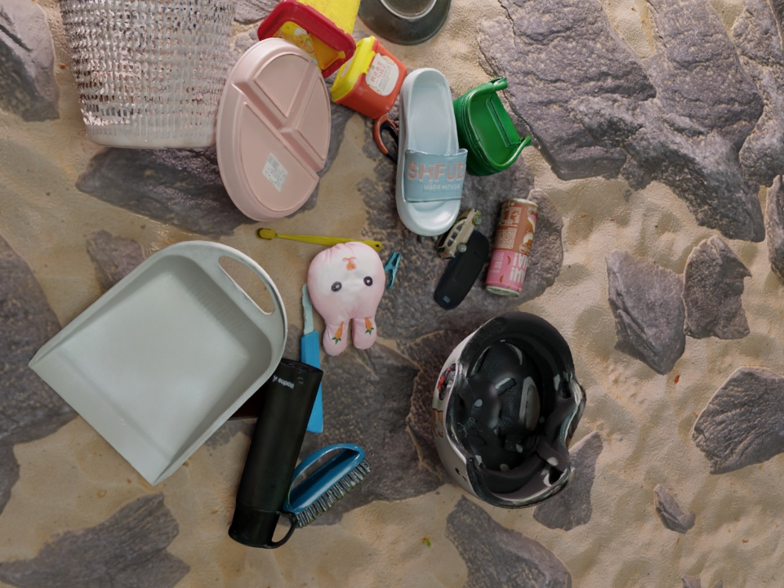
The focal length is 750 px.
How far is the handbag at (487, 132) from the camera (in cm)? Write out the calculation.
Opposite edges: (472, 88), (506, 169)
Physical size across the line of sight ≈ 13.4 cm
Size in pixels = √((506 − 472)² + (169 − 88)²) = 88 px
Distance from the camera = focal length × physical size ÷ size in pixels = 750 × 13.4 ÷ 88 = 114.2 cm
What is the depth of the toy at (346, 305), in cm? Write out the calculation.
Opposite edges: (338, 243), (338, 355)
Physical size across the line of sight ≈ 15.8 cm
Size in pixels = 355 − 243 = 112 px
Distance from the camera = focal length × physical size ÷ size in pixels = 750 × 15.8 ÷ 112 = 105.8 cm
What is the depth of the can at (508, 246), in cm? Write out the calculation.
Opposite edges: (522, 198), (501, 295)
Physical size across the line of sight ≈ 15.5 cm
Size in pixels = √((522 − 501)² + (295 − 198)²) = 99 px
Distance from the camera = focal length × physical size ÷ size in pixels = 750 × 15.5 ÷ 99 = 117.4 cm
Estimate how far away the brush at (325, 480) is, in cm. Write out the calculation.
Opposite edges: (283, 512), (361, 448)
Physical size across the line of sight ≈ 14.1 cm
Size in pixels = √((361 − 283)² + (512 − 448)²) = 101 px
Distance from the camera = focal length × physical size ÷ size in pixels = 750 × 14.1 ÷ 101 = 104.7 cm
